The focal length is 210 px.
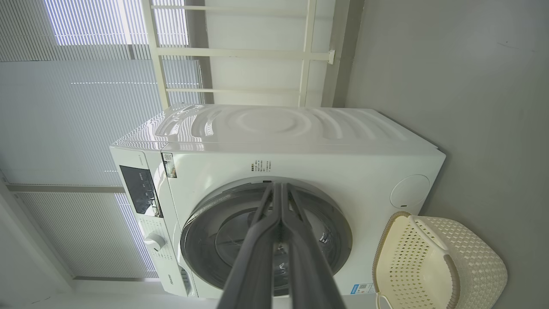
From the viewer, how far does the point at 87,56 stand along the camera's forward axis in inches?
47.59

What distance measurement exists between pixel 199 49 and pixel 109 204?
1.506 meters

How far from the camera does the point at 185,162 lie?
1.507ft

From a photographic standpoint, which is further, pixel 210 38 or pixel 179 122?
pixel 210 38

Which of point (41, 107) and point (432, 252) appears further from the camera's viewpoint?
point (41, 107)

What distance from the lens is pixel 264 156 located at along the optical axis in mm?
456

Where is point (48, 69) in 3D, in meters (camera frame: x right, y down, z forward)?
(-1.414, -0.526, 1.235)

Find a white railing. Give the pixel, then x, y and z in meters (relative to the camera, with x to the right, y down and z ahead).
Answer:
(240, 51), at (-0.165, -0.496, 1.018)

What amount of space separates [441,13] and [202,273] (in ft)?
3.049

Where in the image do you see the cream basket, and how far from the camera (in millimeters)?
(437, 266), 524 millimeters

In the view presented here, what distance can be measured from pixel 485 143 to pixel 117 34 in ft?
5.449

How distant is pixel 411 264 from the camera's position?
0.554m

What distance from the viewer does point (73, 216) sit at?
173.8cm

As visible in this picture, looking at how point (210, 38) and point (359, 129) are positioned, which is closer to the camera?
point (359, 129)

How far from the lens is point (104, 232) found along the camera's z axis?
1820 millimetres

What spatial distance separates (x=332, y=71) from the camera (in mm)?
1072

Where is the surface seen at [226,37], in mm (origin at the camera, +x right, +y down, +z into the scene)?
(-243, -590, 1064)

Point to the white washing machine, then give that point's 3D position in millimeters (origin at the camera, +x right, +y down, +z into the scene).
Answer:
(300, 141), at (62, -28, 507)

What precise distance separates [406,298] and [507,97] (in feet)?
1.660

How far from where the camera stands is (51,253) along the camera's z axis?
6.280 ft
